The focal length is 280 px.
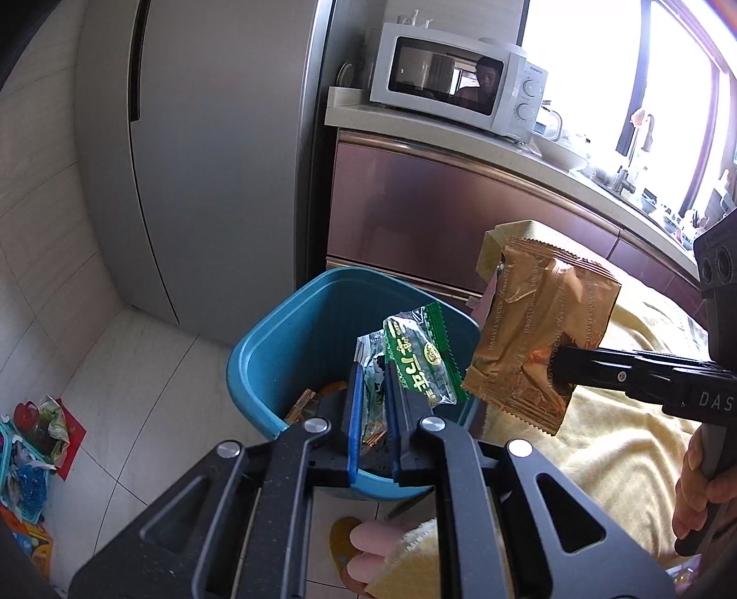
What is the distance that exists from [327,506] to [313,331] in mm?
624

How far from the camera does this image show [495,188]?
525 mm

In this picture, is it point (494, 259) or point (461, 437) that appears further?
point (494, 259)

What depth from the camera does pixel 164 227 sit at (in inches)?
24.61

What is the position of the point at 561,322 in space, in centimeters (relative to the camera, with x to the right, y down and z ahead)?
(10.6, 1.3, 13.2)

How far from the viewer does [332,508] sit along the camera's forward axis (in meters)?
0.619

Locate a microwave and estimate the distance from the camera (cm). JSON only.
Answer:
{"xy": [456, 79], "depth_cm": 53.8}

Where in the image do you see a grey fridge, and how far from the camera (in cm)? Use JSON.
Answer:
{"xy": [207, 161], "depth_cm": 49.1}

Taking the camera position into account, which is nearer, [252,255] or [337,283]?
[337,283]

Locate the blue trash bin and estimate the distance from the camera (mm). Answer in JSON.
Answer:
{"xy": [277, 332], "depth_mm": 250}

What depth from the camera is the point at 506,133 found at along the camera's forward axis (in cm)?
59.9

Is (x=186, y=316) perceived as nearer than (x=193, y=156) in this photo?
No

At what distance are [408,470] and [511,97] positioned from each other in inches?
31.10

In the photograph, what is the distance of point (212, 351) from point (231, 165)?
0.710 metres

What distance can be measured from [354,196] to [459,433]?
23.46 inches

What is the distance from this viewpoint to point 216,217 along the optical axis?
58.4 centimetres

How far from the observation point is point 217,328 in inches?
34.26

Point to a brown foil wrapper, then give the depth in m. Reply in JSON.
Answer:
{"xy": [544, 332], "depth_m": 0.138}

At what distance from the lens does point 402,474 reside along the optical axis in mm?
65

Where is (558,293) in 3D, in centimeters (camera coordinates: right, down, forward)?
(10.8, -0.3, 13.9)

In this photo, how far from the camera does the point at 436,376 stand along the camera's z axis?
14.3 centimetres
